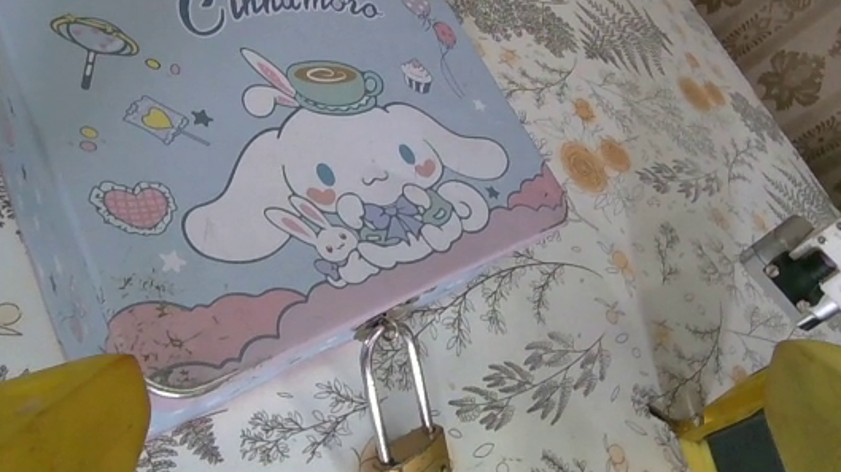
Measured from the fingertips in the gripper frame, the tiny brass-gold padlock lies 0.012 metres to the left, 0.120 metres down and 0.077 metres forward.
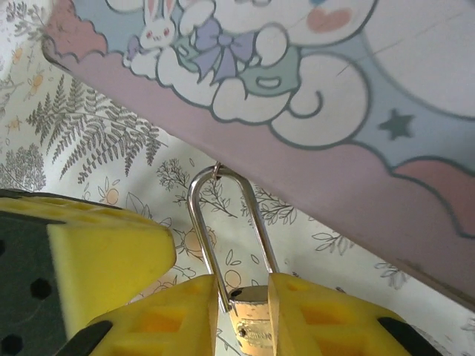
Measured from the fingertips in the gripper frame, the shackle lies 0.016 metres to the left, 0.007 metres up and 0.025 metres forward.
